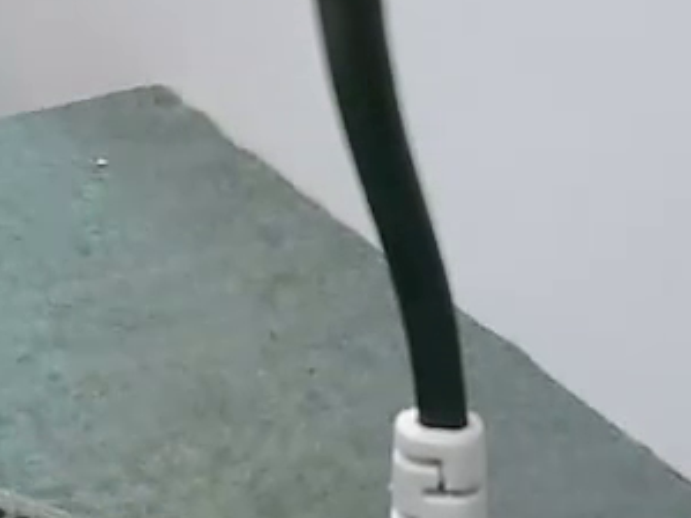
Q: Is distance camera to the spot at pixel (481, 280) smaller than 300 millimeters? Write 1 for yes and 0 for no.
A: 0
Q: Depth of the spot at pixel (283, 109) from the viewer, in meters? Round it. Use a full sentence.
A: From the lens, the spot at pixel (283, 109) is about 0.75 meters away.
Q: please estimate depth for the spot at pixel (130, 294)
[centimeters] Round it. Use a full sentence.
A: The camera sees the spot at pixel (130, 294) at a depth of 63 centimeters.
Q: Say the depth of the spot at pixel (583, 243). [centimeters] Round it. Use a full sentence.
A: The estimated depth of the spot at pixel (583, 243) from the camera is 60 centimeters.
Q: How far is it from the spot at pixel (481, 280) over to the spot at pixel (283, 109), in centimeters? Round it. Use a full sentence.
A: Going straight from the spot at pixel (481, 280) to the spot at pixel (283, 109) covers 19 centimeters.
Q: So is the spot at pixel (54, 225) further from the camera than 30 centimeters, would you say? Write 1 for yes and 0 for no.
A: 1
